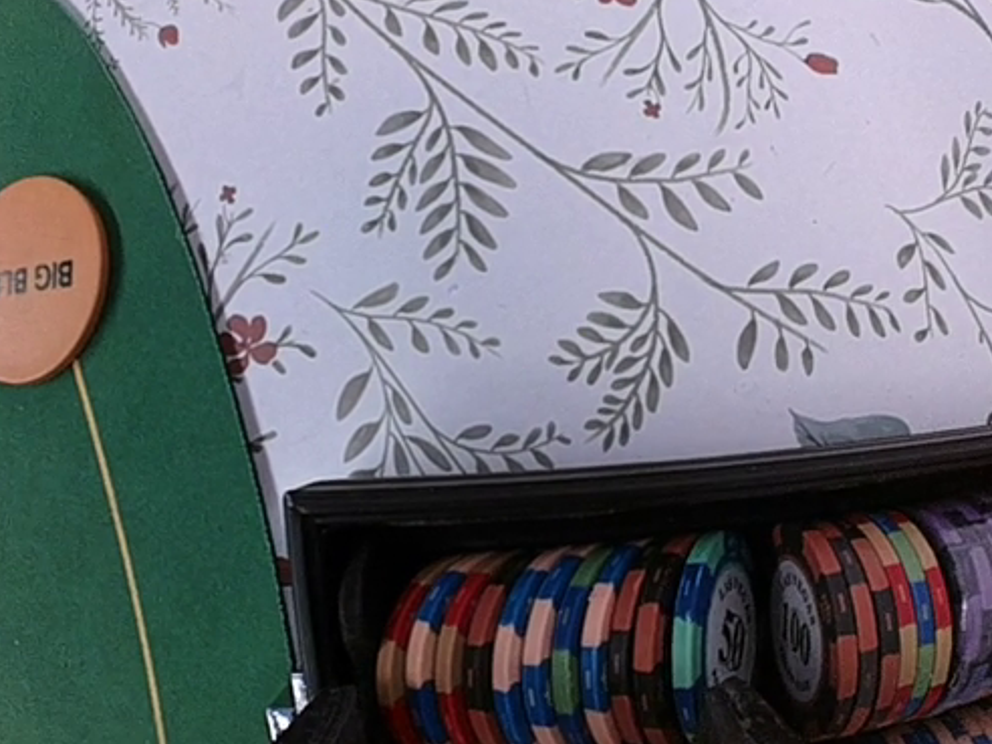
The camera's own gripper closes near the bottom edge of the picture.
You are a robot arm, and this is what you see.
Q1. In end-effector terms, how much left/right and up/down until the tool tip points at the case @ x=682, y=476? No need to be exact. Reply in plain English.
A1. The in-plane displacement between the gripper axis and the case @ x=682, y=476 amounts to 2 cm right and 3 cm up.

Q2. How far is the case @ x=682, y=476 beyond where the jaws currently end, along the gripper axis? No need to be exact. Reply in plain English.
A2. Depth-wise, along the approach, the case @ x=682, y=476 lies in front of the fingers by 2 cm.

